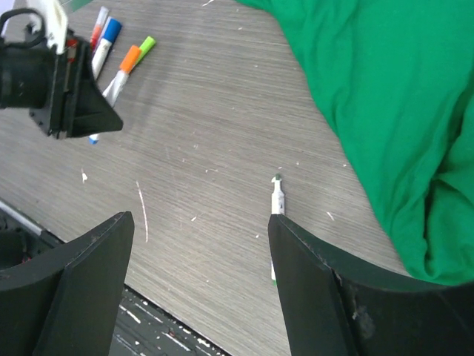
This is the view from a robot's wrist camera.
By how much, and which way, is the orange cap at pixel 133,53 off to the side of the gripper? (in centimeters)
left 9.1
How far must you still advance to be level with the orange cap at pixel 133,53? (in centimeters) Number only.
32.1
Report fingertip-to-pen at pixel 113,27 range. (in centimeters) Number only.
40.1
